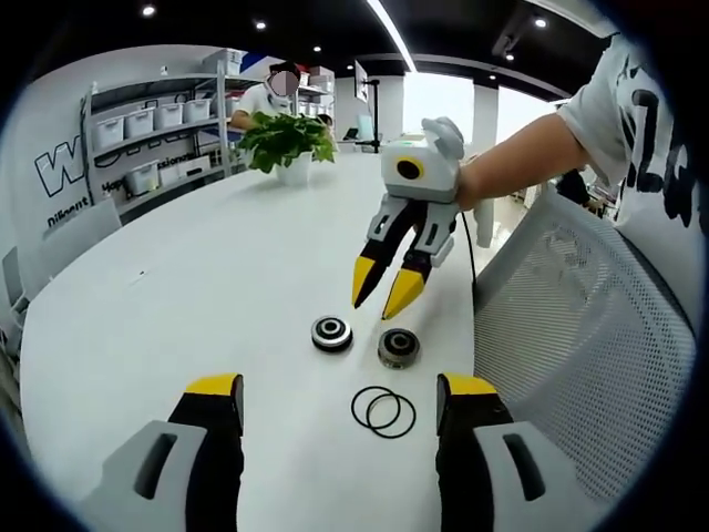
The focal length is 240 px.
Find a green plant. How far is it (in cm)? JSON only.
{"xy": [281, 137], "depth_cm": 69.5}
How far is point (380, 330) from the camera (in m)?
0.26
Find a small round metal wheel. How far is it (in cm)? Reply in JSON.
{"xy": [330, 333], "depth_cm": 23.2}
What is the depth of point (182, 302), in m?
0.30
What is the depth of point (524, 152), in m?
0.22
